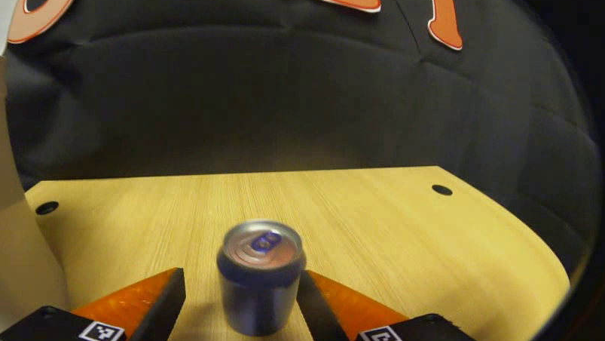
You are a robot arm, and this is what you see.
(1) What's the distance from my viewpoint to the can at (260, 277) in mm? Return JSON.
Solution: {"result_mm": 128}
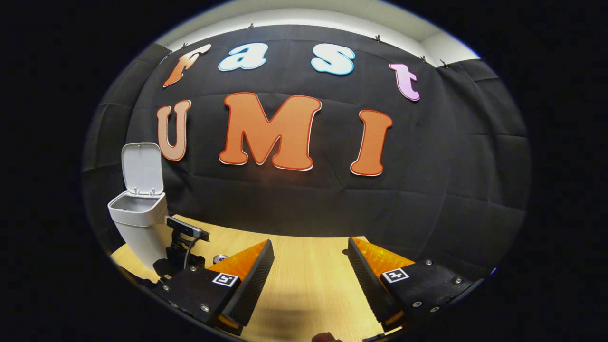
(2) What's the distance from my viewpoint to the spot at (333, 101) in mm? Return JSON.
Solution: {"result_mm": 477}
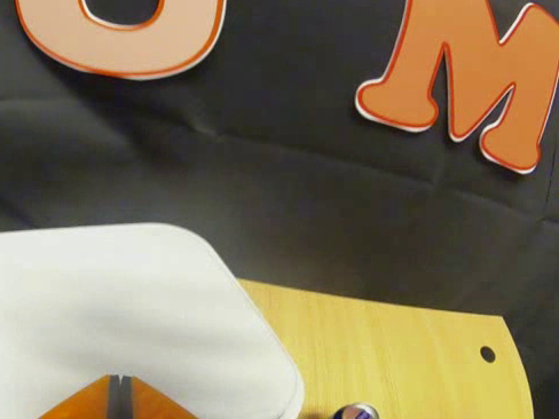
(3) What's the distance from my viewpoint to the spot at (365, 160) in mm? Return JSON.
Solution: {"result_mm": 516}
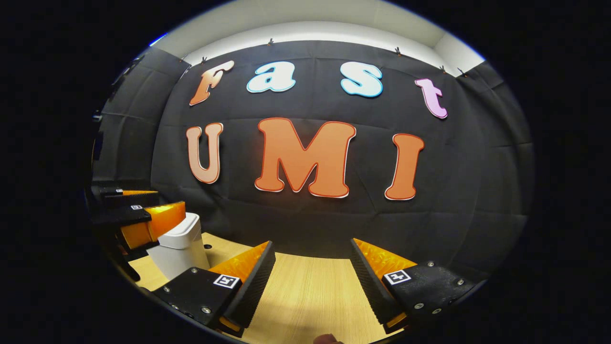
(4) What's the distance from my viewpoint to the wooden table at (310, 286) in mm? Return JSON.
Solution: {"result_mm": 416}
